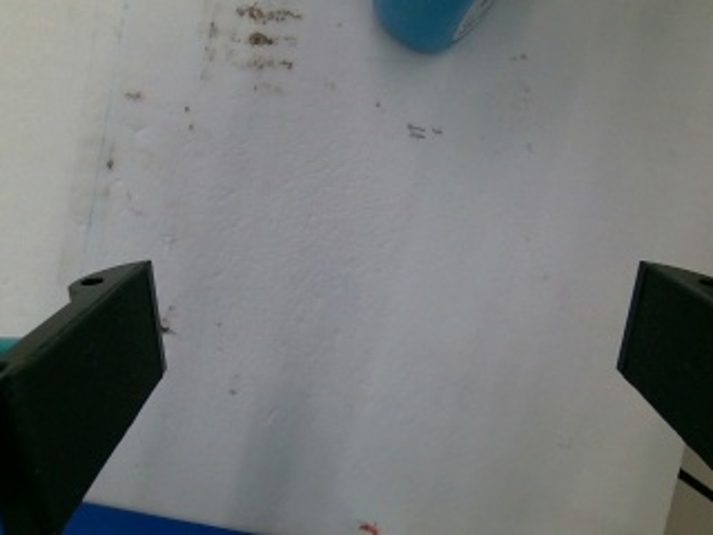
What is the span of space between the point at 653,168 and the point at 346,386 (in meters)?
0.178

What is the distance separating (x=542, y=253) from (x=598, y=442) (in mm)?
97

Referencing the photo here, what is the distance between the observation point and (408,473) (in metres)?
0.228

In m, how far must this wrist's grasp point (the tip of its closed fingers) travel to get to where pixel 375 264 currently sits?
0.109

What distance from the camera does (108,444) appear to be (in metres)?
0.076

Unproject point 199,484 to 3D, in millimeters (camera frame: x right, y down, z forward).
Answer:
(-72, 100, 220)

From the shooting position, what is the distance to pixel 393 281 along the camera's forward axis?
223 millimetres

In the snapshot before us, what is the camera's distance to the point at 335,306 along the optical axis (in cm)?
22.1

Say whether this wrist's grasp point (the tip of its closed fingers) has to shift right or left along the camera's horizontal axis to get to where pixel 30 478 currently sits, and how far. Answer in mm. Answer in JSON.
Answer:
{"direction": "left", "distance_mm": 48}

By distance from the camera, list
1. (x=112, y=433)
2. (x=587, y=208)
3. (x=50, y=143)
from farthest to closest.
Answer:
(x=587, y=208), (x=50, y=143), (x=112, y=433)

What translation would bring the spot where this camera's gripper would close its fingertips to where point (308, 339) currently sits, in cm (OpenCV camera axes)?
(-3.0, 2.6, 10.7)

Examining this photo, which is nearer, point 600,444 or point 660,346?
point 660,346

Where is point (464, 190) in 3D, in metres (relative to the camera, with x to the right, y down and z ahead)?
(0.050, -0.035, 0.224)

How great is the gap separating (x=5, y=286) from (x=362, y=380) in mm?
164

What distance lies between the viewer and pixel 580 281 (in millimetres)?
230

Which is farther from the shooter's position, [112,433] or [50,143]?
[50,143]

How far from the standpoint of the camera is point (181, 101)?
0.212 m

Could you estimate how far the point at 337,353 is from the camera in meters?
0.222

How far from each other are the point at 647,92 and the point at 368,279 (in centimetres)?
15.8

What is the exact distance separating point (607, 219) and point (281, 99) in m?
0.161

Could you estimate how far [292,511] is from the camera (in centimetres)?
22.4

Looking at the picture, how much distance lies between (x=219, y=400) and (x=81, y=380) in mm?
158

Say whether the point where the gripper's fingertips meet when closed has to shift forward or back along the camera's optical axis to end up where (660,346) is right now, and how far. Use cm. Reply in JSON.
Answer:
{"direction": "back", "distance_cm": 2.3}

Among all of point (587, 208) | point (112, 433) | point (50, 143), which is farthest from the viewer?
point (587, 208)

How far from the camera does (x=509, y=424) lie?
0.757 feet

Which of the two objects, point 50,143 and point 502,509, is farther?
point 502,509

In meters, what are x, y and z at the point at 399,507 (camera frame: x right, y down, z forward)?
(0.020, 0.113, 0.228)
